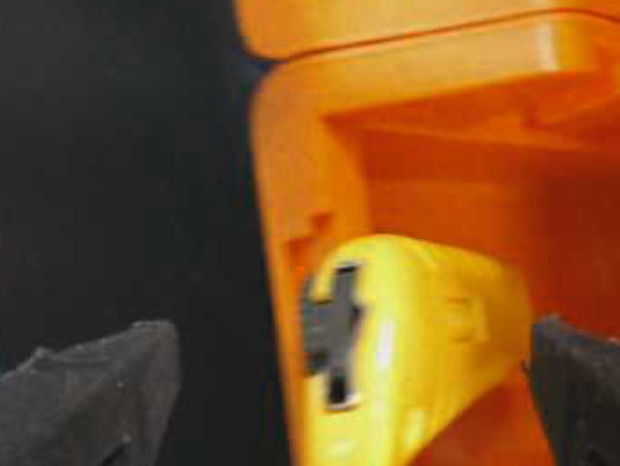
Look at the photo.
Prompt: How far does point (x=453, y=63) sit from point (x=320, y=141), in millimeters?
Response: 24mm

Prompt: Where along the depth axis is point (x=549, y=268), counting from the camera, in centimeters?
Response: 30.1cm

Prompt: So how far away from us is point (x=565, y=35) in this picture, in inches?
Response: 7.3in

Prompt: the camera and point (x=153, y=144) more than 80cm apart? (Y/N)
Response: N

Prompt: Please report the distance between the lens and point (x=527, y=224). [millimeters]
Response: 295mm

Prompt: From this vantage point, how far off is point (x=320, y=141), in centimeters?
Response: 19.0cm

